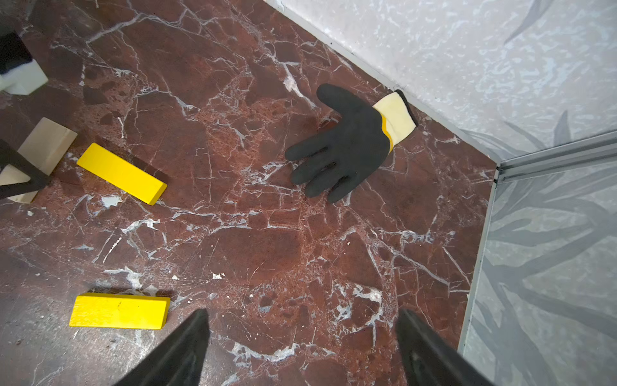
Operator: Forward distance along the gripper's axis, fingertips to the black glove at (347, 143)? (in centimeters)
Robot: 27.2
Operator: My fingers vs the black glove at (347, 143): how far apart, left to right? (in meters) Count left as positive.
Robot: -0.068
